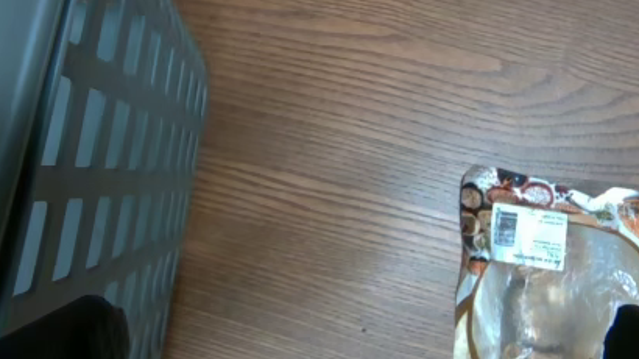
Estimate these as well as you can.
direction to move the grey basket seen at (36, 75) to reach the white barcode label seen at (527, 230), left or right: right
Along the camera's depth axis, the grey basket seen at (36, 75) relative to the white barcode label is closer.
The vertical direction in the picture that takes the white barcode label to the grey basket seen at (36, 75) is up.
